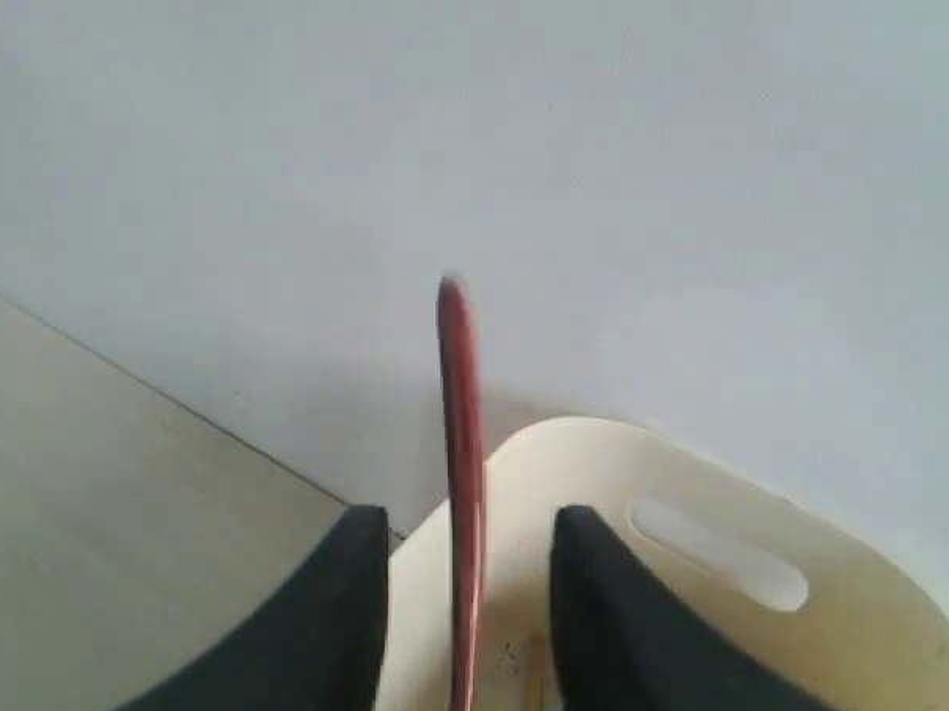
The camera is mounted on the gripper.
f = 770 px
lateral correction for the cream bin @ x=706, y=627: right
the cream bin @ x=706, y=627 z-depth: 3 in
